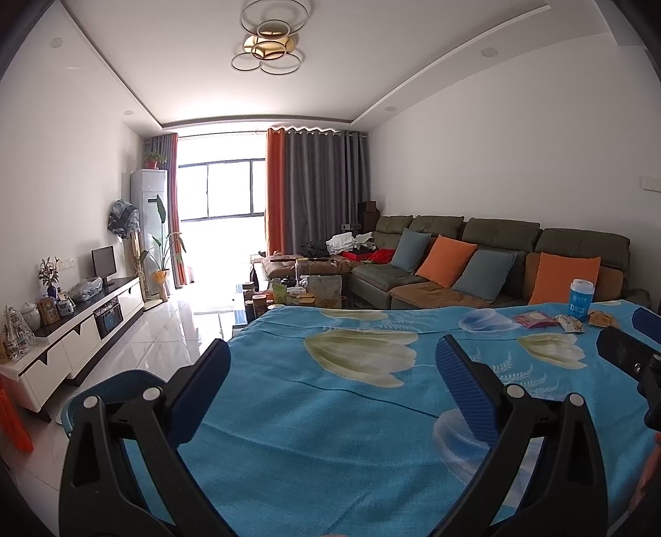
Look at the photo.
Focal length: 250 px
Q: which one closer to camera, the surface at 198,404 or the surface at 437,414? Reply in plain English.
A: The surface at 198,404 is closer.
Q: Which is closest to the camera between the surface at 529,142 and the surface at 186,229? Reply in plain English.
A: The surface at 529,142 is in front.
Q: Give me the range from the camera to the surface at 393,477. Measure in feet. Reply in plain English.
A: The camera is 0.4 feet from the surface at 393,477.
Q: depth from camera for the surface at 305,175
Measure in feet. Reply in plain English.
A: 11.7 feet.
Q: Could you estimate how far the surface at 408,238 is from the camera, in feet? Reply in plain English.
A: Around 7.6 feet.
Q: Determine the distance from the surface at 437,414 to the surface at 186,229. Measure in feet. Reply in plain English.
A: That's roughly 13.2 feet.
